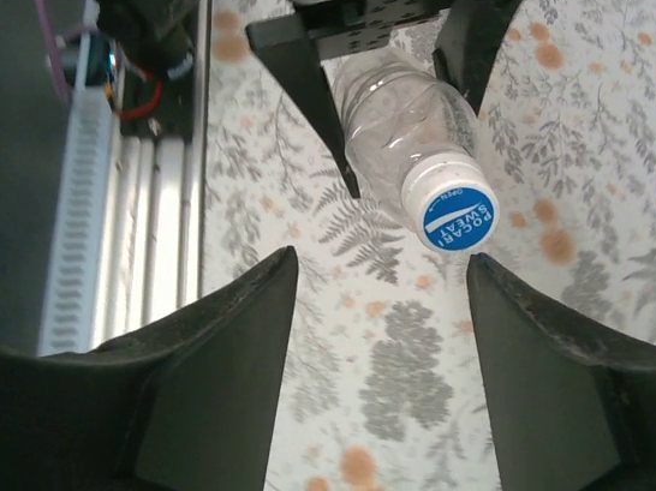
If the cap @ (449, 202) must end up exactly halfway across the photo, which way does it travel, right or left?
left
Which is safer from a crop that removes the top part of the photo, the cap @ (449, 202) or the bottle @ (410, 124)?
the cap
